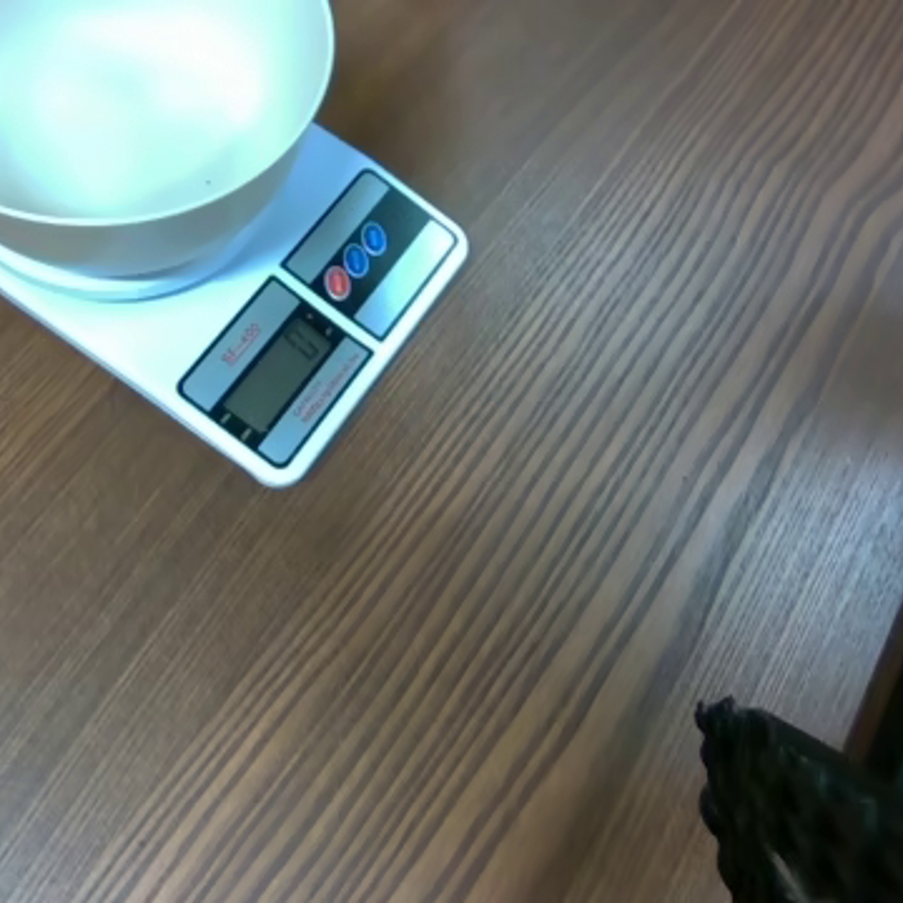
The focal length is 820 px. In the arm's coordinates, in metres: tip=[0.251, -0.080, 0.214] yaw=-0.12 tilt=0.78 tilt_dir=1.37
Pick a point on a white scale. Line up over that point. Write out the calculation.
White scale: pixel (287, 377)
Spot straight below the gripper: (284, 727)
Error right in the image ≈ -0.005 m
Error up in the image ≈ 0.138 m
Image right, in the arm's axes = (cos(yaw), sin(yaw)) = (cos(-0.12), sin(-0.12)) = (0.993, -0.120)
Image up, in the arm's axes = (-sin(yaw), cos(yaw)) = (0.120, 0.993)
Move = error right × image right + error up × image up = -0.005 × (0.993, -0.120) + 0.138 × (0.120, 0.993) = (0.012, 0.138) m
Target = tip + move = (0.251, -0.080) + (0.012, 0.138) = (0.263, 0.058) m
Distance to move = √(0.012² + 0.138²) = 0.139 m
Lined up before moving (within 0.02 m)? 0.139 ≥ 0.02, so no
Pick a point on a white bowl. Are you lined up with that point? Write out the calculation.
White bowl: pixel (91, 114)
Spot straight below the gripper: (284, 727)
Error right in the image ≈ -0.091 m
Error up in the image ≈ 0.246 m
Image right, in the arm's axes = (cos(yaw), sin(yaw)) = (cos(-0.12), sin(-0.12)) = (0.993, -0.120)
Image up, in the arm's axes = (-sin(yaw), cos(yaw)) = (0.120, 0.993)
Move = error right × image right + error up × image up = -0.091 × (0.993, -0.120) + 0.246 × (0.120, 0.993) = (-0.061, 0.255) m
Target = tip + move = (0.251, -0.080) + (-0.061, 0.255) = (0.190, 0.175) m
Distance to move = √((-0.061)² + 0.255²) = 0.262 m
Lined up (within 0.02 m)? 0.262 ≥ 0.02, so no
